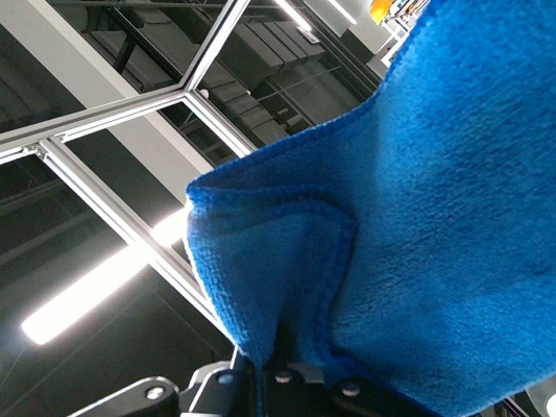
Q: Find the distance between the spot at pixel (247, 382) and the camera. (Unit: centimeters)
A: 12.2cm
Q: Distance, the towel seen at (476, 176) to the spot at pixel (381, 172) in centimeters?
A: 2.8cm
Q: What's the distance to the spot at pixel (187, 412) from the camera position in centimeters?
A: 10.4cm
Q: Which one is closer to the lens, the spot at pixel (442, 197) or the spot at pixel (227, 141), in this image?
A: the spot at pixel (442, 197)
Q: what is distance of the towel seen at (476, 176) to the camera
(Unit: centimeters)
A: 11.7cm
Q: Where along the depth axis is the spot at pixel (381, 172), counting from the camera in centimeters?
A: 12.9cm
